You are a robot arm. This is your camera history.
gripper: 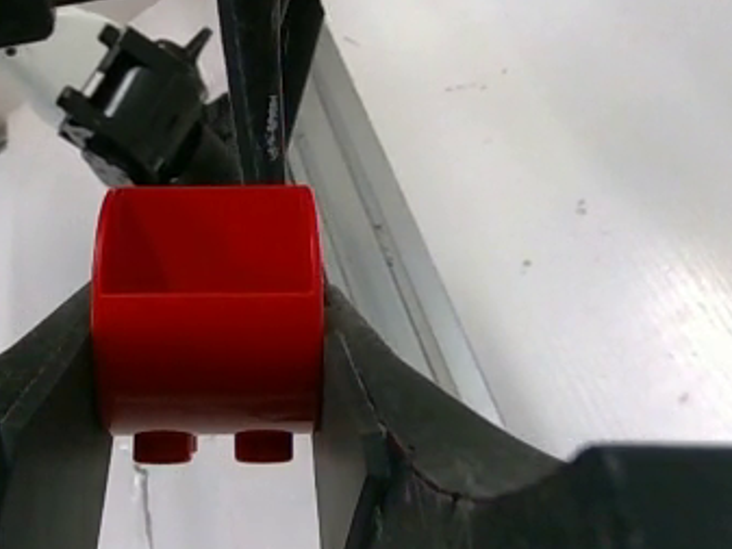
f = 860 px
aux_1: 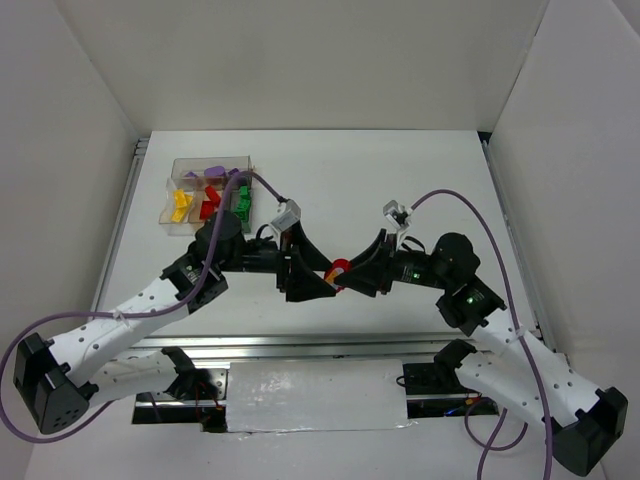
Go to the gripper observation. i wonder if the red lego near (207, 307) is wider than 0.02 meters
Yes
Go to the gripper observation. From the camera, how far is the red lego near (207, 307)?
The z-distance from the camera to the red lego near (207, 307) is 0.118 meters.
